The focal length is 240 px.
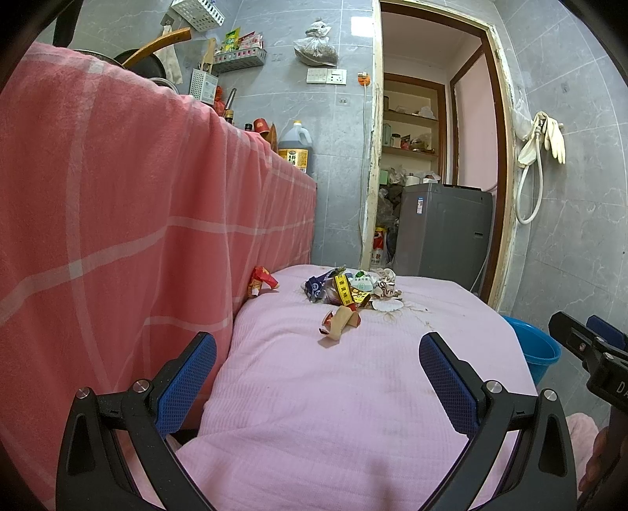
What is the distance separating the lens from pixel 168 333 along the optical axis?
215 millimetres

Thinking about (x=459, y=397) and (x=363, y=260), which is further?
(x=363, y=260)

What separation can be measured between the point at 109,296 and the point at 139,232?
5.0cm

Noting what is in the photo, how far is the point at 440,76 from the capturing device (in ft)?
5.356

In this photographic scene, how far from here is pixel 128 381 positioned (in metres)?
0.151

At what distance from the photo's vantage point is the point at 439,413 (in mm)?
164

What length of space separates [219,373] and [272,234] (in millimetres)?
300

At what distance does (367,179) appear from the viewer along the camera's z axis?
0.910 meters

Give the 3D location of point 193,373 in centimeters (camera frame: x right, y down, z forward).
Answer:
(-5.1, 4.5, 8.5)

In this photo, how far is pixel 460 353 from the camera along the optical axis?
0.245 meters

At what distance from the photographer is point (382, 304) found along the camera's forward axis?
1.240ft

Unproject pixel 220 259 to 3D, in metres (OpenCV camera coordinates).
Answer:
(-0.095, -0.006, 0.229)

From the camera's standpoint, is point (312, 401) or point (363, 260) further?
point (363, 260)

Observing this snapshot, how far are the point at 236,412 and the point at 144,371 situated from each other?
0.359 feet

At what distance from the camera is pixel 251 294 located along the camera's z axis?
38.2 centimetres

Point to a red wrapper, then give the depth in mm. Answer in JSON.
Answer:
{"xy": [262, 280], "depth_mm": 386}

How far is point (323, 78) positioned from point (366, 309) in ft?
3.197

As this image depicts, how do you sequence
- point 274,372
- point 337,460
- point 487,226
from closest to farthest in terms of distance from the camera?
point 337,460
point 274,372
point 487,226

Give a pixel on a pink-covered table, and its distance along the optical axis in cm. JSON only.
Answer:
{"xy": [334, 393], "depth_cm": 19.6}

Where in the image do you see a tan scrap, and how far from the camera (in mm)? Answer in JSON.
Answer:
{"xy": [340, 320], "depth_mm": 285}
